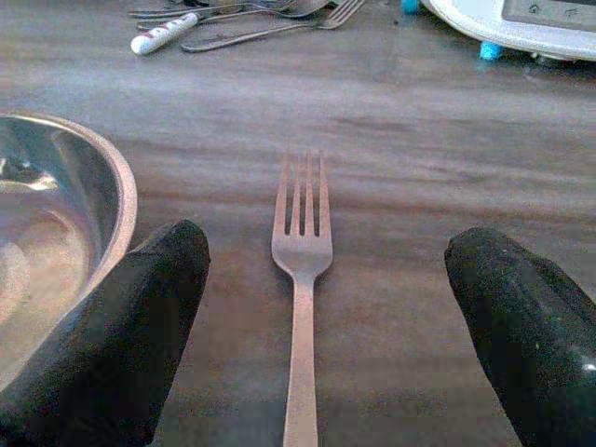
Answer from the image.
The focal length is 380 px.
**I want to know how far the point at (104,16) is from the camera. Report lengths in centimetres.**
Approx. 31.1 centimeters

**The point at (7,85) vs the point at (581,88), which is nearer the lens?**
The point at (7,85)

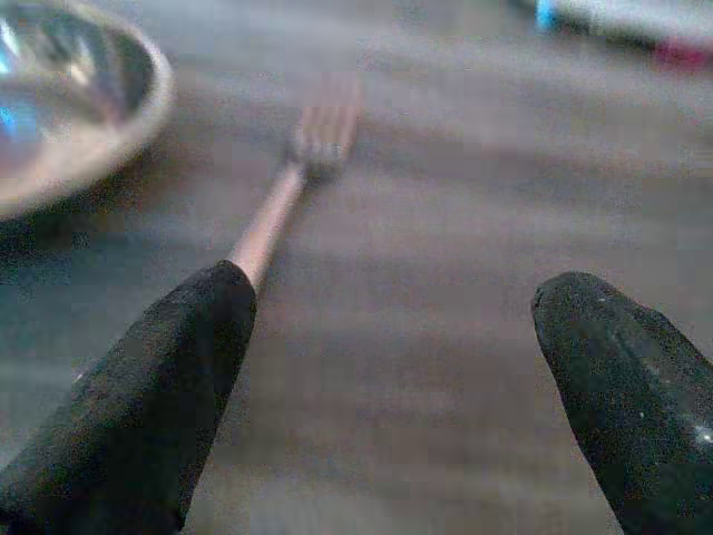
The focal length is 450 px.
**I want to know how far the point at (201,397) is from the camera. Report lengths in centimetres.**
Approx. 7.3 centimeters

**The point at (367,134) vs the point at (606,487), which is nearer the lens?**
The point at (606,487)

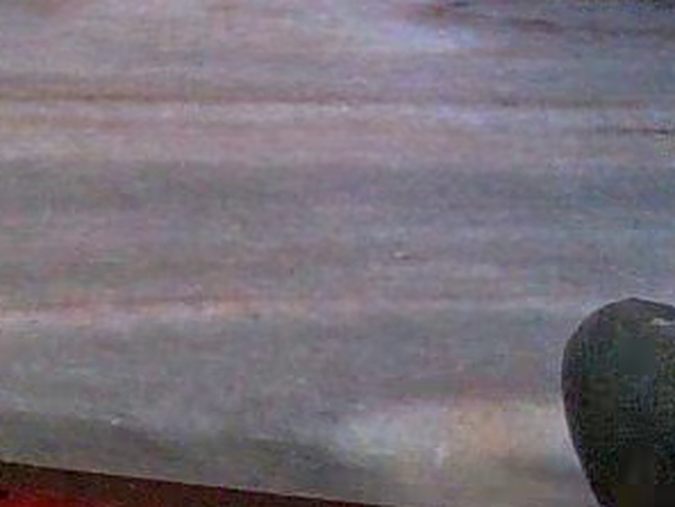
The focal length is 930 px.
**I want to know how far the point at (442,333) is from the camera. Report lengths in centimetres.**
Approx. 14.3 centimeters

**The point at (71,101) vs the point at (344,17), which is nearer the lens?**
The point at (71,101)

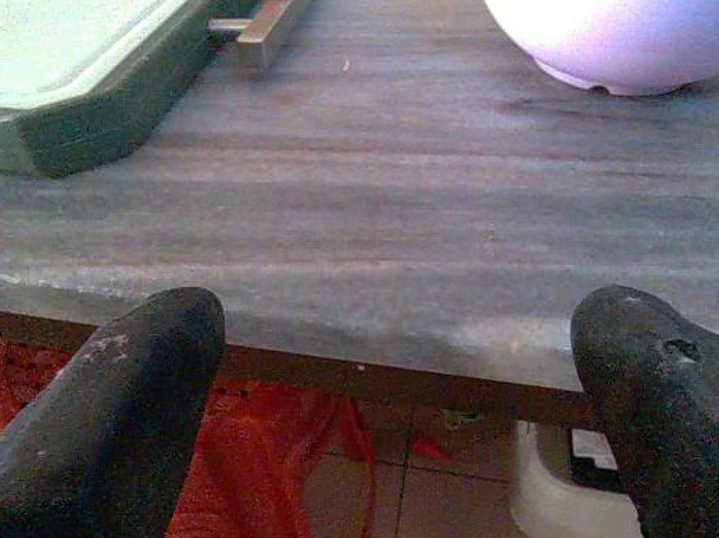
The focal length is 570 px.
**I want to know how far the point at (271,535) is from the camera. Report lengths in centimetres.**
Approx. 47.8 centimeters

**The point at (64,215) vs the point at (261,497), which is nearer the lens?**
The point at (64,215)

